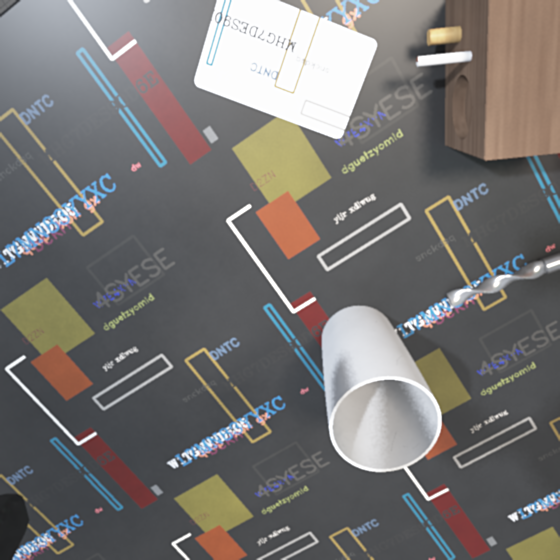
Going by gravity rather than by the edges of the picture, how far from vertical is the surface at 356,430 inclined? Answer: 2°.
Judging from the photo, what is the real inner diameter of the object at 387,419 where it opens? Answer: 51 mm.
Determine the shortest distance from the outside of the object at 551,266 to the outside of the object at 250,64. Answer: 116 mm.
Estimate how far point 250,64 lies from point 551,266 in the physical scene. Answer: 209 mm.
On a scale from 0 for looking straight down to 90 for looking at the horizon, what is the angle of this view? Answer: 20°.
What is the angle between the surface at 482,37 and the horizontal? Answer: 90°.
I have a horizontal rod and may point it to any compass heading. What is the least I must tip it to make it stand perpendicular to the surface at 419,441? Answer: 1°.
